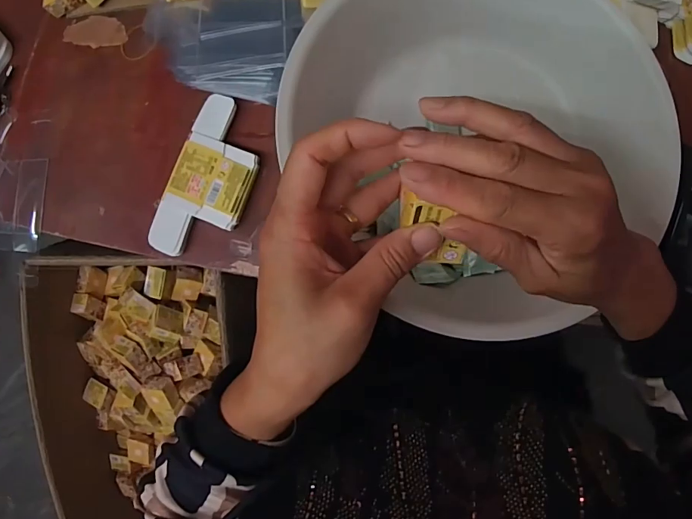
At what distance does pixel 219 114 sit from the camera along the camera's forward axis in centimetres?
41.3

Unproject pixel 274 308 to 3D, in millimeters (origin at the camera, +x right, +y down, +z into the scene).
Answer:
(-34, 23, 217)

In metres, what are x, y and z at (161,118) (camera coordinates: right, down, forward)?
(-0.194, -0.140, 0.437)

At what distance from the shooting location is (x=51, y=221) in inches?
17.45

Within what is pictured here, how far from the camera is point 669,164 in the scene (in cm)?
30.6

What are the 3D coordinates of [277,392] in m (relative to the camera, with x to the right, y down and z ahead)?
(-0.036, 0.067, 0.228)

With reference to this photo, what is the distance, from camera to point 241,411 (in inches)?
9.70

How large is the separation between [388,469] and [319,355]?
3.69 inches

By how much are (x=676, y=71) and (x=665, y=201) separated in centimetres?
22.9

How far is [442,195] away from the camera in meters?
0.21

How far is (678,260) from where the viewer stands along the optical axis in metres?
0.36

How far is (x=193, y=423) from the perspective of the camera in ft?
0.92

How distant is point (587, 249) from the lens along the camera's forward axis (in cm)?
19.2

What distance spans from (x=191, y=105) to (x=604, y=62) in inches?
15.75

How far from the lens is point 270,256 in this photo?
213 mm
